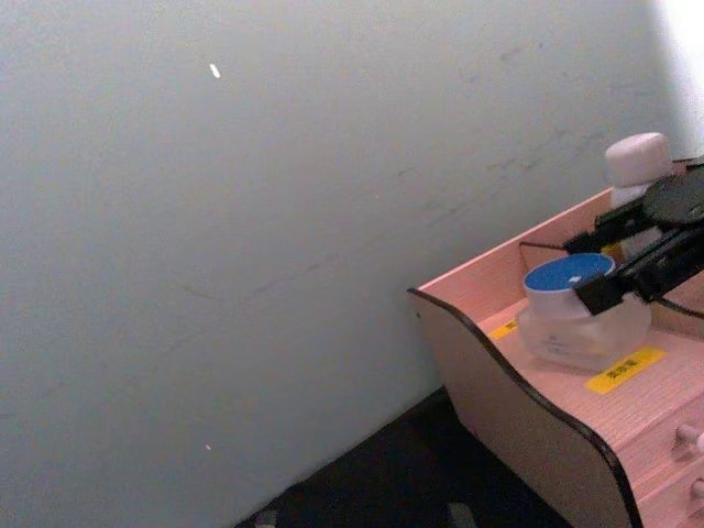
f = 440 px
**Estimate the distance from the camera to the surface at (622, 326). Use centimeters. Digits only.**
32.7

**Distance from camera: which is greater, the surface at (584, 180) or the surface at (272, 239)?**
surface at (584, 180)

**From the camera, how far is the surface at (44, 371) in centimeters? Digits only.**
37.3

